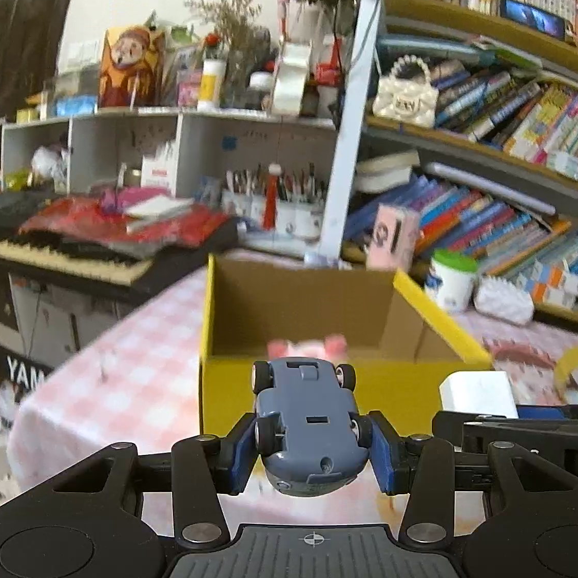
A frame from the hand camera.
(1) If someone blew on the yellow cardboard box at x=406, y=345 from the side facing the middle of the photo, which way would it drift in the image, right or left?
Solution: right
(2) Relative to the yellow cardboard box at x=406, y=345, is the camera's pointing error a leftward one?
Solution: yes
